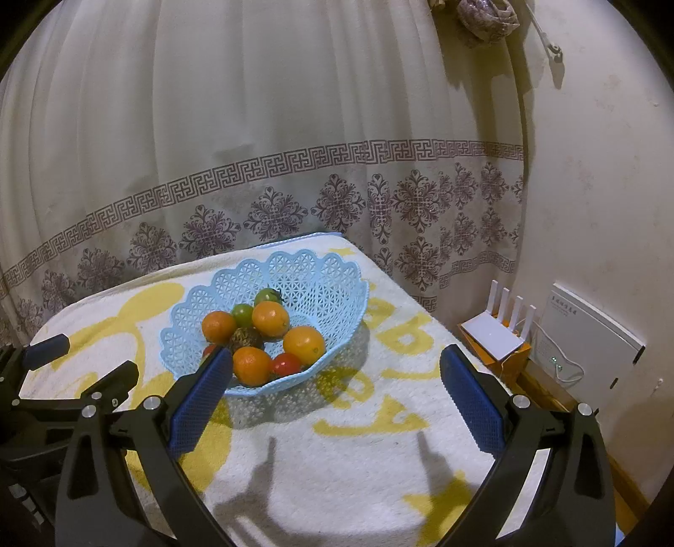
the point at (155,399) observed depth: 6.1 centimetres
the point at (206,476) camera depth: 13.3 centimetres
front-most of the point at (508,344), the point at (401,485): the point at (401,485)
the point at (316,411) camera distance: 18.4 centimetres
camera range to the point at (458,103): 55.9 centimetres
the point at (507,244) z-depth: 75.0 centimetres
